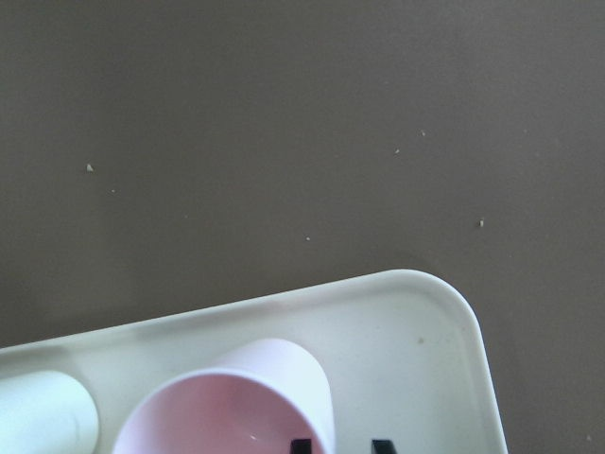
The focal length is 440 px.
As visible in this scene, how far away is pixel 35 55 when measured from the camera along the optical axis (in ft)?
0.821

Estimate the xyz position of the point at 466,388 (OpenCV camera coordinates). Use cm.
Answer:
(7.8, 7.8, 20.9)

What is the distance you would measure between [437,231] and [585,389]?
0.099m

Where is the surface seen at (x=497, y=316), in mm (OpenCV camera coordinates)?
(93, 43, 209)

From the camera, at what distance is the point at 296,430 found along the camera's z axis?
0.213 m

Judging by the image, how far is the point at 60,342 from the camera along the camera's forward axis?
24.1cm

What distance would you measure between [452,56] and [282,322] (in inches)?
6.18

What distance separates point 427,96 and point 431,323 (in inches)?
4.38

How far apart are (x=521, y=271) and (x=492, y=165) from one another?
0.052 metres

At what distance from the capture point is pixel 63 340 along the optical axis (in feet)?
0.788

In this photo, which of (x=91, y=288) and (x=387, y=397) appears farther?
(x=91, y=288)

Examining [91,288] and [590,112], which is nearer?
[590,112]

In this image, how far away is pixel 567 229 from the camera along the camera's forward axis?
0.672ft

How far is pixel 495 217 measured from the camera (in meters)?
0.210

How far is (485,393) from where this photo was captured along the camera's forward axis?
0.682 ft

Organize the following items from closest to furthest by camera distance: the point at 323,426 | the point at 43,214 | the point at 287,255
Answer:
the point at 323,426, the point at 287,255, the point at 43,214

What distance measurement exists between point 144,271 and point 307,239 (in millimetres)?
92

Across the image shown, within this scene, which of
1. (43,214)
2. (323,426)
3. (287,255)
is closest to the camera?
(323,426)

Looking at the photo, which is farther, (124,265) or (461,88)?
(124,265)

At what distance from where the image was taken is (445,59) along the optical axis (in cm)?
21.5

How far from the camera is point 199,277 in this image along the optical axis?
233mm

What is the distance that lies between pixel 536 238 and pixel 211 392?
0.171 meters

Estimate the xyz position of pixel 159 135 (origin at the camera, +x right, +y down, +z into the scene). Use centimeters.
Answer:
(-7.9, -4.9, 23.8)
